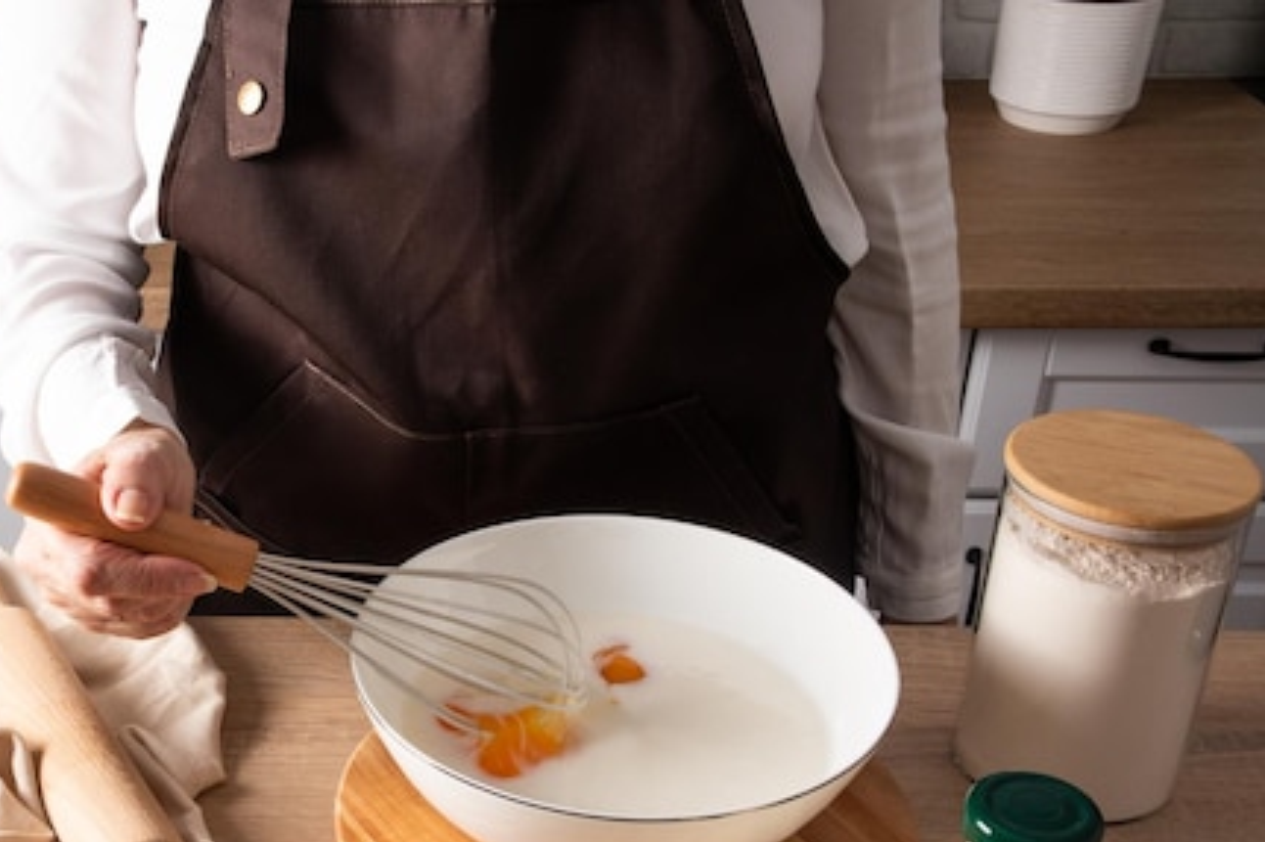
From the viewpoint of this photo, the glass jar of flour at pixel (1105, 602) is 111.9 cm away.
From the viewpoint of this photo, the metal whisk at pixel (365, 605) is 119.0 cm away.
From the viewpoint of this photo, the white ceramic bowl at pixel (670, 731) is 116.7 cm away.
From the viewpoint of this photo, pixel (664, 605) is 125.5 cm away.
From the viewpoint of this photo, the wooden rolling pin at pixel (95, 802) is 114.6 cm away.
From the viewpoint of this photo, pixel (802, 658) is 121.9 cm away.
